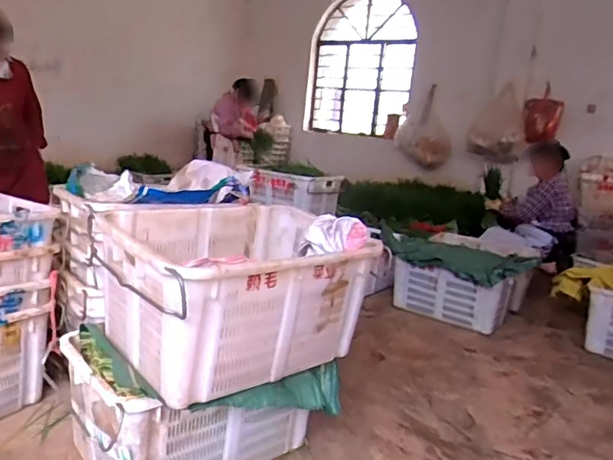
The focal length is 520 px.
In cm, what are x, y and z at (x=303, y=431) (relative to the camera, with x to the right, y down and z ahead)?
(-1.0, 61.4, 158.7)

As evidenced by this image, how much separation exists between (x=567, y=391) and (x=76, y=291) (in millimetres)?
1900

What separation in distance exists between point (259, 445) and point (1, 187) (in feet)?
5.45

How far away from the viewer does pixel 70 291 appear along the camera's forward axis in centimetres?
168.3

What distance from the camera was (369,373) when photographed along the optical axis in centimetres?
210.3

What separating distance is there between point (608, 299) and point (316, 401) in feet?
5.57

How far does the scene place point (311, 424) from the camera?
1.68m

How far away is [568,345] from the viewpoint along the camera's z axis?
2541mm

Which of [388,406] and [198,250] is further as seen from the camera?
[388,406]

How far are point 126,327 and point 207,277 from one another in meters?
0.34

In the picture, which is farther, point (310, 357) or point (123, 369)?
point (310, 357)

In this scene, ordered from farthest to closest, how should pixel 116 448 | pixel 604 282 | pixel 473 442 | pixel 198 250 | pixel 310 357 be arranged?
pixel 604 282
pixel 473 442
pixel 198 250
pixel 310 357
pixel 116 448

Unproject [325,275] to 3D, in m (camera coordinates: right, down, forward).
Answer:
(0.049, 0.113, 1.305)

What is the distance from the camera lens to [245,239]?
1641 millimetres

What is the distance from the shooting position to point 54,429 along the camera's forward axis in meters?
1.60

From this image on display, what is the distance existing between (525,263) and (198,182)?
1.68 m

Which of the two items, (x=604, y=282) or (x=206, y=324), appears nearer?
(x=206, y=324)

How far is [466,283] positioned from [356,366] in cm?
81.4

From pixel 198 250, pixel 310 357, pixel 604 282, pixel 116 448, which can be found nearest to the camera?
pixel 116 448

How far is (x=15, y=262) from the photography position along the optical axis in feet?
5.00

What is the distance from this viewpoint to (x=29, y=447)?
1528 mm

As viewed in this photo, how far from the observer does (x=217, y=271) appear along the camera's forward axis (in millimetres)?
1055

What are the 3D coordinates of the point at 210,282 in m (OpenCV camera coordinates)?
(-0.196, 0.107, 1.059)
